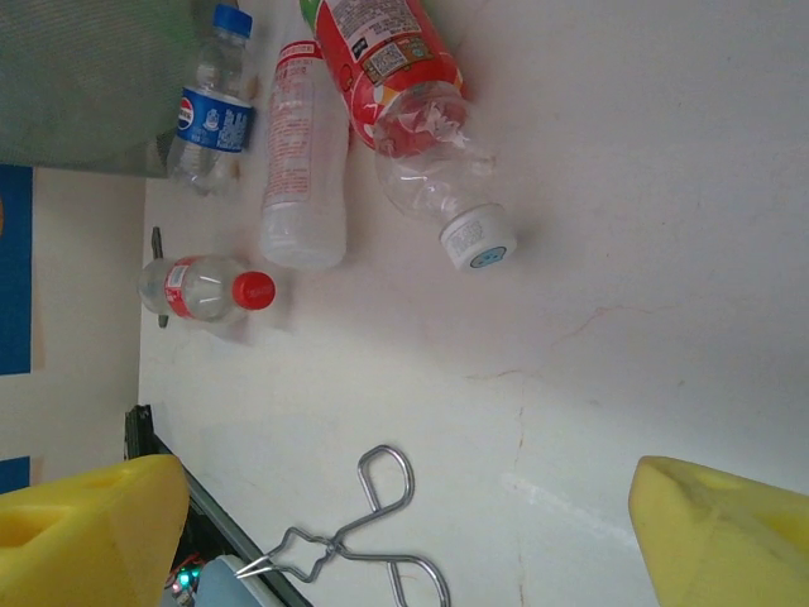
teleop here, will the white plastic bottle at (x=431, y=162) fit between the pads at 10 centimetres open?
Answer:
Yes.
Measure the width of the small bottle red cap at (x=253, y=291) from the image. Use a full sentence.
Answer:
The small bottle red cap at (x=253, y=291) is roughly 3.1 centimetres across.
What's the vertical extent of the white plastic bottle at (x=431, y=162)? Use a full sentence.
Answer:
As it sits, the white plastic bottle at (x=431, y=162) is 5.1 centimetres tall.
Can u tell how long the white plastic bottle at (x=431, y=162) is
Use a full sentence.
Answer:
Tip to tip, the white plastic bottle at (x=431, y=162) measures about 8.9 centimetres.
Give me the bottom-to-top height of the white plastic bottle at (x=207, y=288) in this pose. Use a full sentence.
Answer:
As it sits, the white plastic bottle at (x=207, y=288) is 6.3 centimetres tall.
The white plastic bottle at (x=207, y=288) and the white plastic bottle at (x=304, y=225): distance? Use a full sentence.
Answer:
The distance from the white plastic bottle at (x=207, y=288) to the white plastic bottle at (x=304, y=225) is 15.7 centimetres.
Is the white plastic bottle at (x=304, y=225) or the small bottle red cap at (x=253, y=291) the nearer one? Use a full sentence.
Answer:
In the depth comparison of the white plastic bottle at (x=304, y=225) and the small bottle red cap at (x=253, y=291), the closer one is the white plastic bottle.
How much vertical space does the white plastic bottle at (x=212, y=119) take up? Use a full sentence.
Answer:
In this pose, the height of the white plastic bottle at (x=212, y=119) is 5.9 centimetres.
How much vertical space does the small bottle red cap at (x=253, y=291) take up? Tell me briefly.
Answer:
The small bottle red cap at (x=253, y=291) stands 4.5 centimetres high.
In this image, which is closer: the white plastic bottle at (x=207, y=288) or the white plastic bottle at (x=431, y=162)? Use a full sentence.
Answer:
Comparing the white plastic bottle at (x=207, y=288) with the white plastic bottle at (x=431, y=162), the nearer to the camera is the white plastic bottle at (x=431, y=162).
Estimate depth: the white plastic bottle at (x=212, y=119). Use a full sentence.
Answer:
The depth at the white plastic bottle at (x=212, y=119) is 41.8 centimetres.
